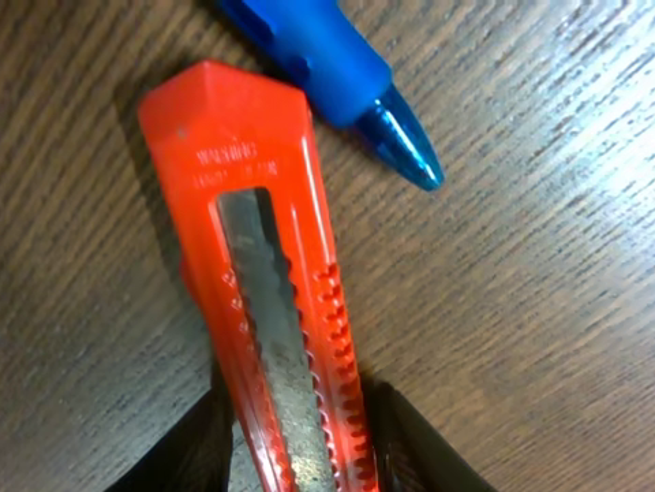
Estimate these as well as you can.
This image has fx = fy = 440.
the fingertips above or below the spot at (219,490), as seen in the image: Above.
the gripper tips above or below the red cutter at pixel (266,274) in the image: Below.
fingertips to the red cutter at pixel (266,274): 4 centimeters.
